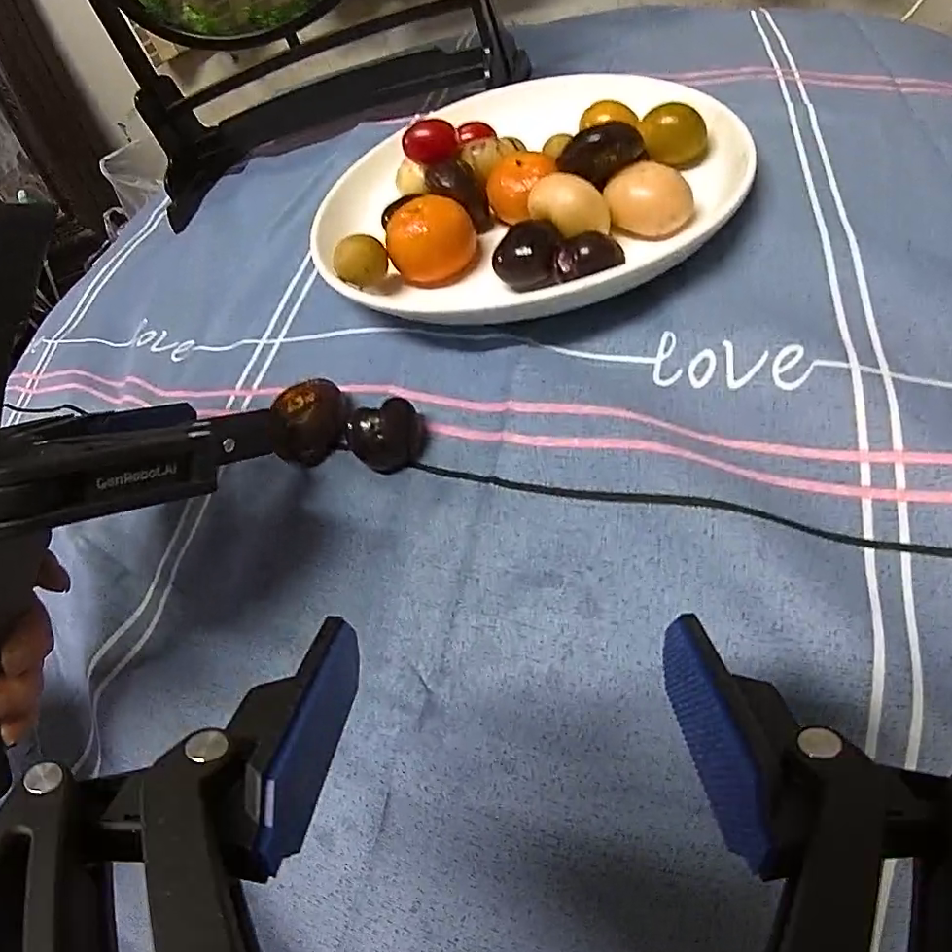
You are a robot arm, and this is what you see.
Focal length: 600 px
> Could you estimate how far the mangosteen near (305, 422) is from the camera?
The depth is 25.2 cm.
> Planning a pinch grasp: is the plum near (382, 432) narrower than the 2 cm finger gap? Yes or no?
No
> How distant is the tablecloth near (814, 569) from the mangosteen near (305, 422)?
It comes to 21.1 cm.
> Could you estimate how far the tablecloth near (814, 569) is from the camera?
I'd estimate 17.2 cm.
